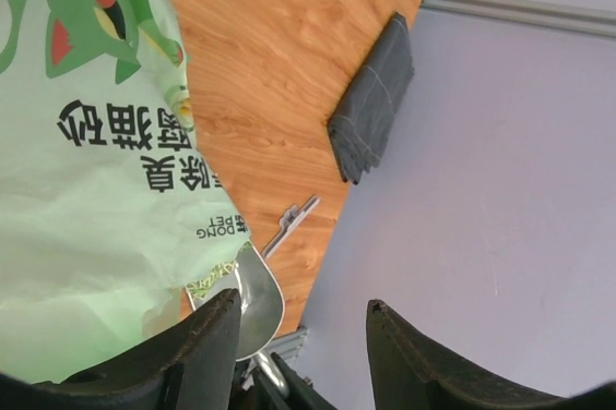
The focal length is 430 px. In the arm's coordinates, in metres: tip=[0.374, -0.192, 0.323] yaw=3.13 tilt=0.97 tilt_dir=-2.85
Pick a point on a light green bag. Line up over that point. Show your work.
Light green bag: at (90, 208)
Spot straight below the gripper: (73, 185)
Gap right in the image ≈ 0.002 m
Gap up in the image ≈ -0.014 m
Image right, in the arm's axes = (cos(yaw), sin(yaw)) = (cos(3.13), sin(3.13)) = (-1.000, 0.012)
Image up, in the arm's axes = (-sin(yaw), cos(yaw)) = (-0.012, -1.000)
Move = gap right · image right + gap up · image up = 0.002 · (-1.000, 0.012) + (-0.014) · (-0.012, -1.000) = (-0.002, 0.014) m
Target = tip + move = (0.374, -0.192) + (-0.002, 0.014) = (0.372, -0.178) m
Length of the move = √((-0.002)² + 0.014²) = 0.014 m
Lined up already (within 0.02 m)? 0.014 < 0.02, so yes
